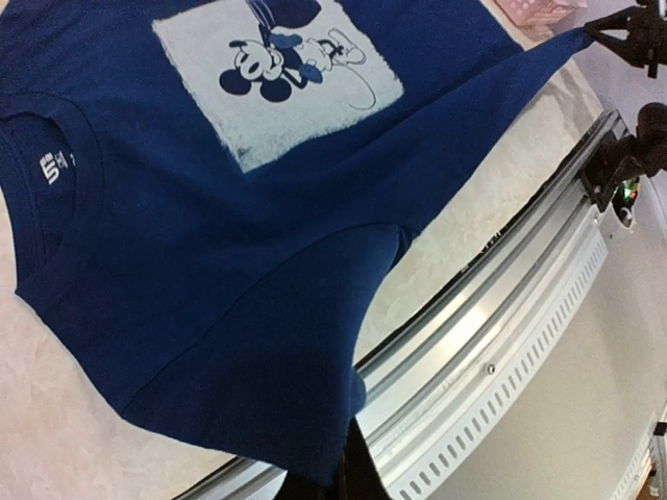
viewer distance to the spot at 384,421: 244 mm
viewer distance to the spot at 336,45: 299 mm
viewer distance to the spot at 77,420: 175 mm
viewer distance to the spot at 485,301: 295 mm
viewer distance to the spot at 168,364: 200 mm
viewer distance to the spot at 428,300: 282 mm
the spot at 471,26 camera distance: 384 mm
